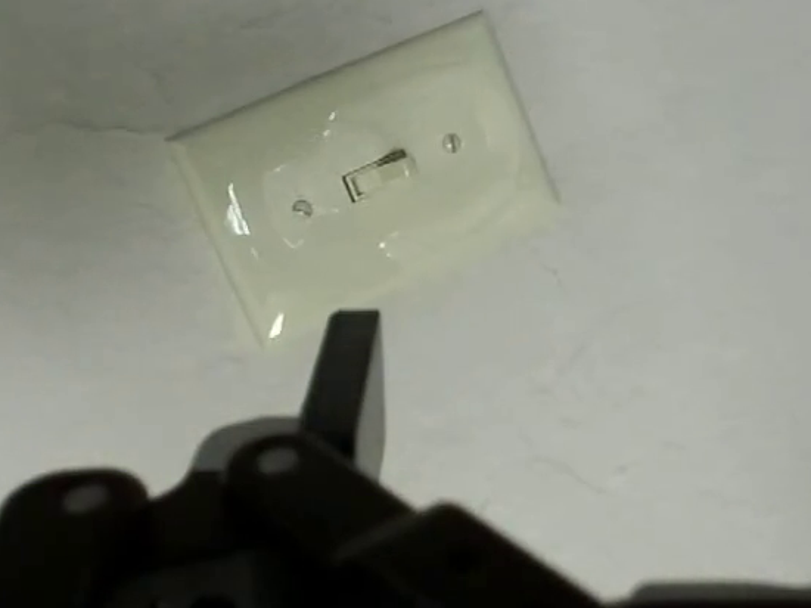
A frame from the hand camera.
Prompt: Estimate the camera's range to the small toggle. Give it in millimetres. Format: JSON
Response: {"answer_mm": 389}

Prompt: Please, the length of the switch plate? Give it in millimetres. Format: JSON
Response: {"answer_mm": 123}

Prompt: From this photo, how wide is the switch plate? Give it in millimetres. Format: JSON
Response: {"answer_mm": 83}

